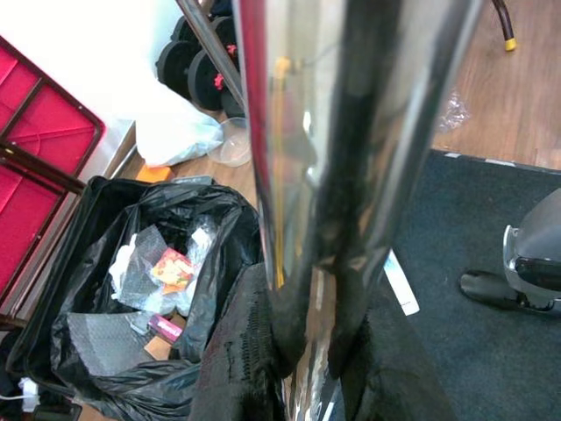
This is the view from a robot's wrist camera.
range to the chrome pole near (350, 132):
49mm
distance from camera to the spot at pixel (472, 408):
648mm
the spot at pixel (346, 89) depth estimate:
46mm
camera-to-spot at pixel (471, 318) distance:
706mm
